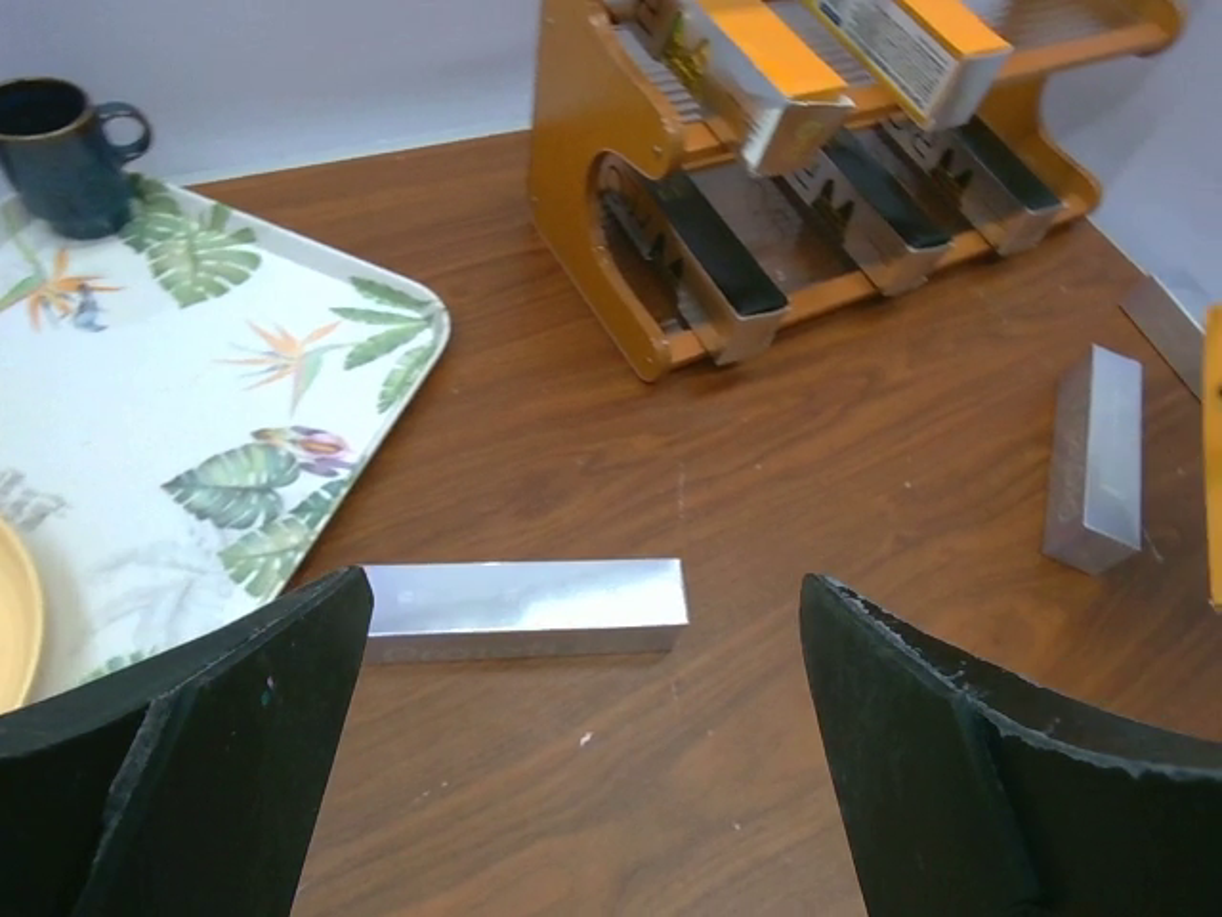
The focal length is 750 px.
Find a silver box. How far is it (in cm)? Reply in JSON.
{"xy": [440, 612], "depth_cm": 36.3}
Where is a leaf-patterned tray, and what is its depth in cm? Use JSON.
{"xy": [210, 367], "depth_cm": 45.6}
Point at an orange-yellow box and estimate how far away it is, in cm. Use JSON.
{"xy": [927, 48], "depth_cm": 42.4}
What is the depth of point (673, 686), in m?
0.408
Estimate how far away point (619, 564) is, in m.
0.392
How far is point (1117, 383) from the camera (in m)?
0.529
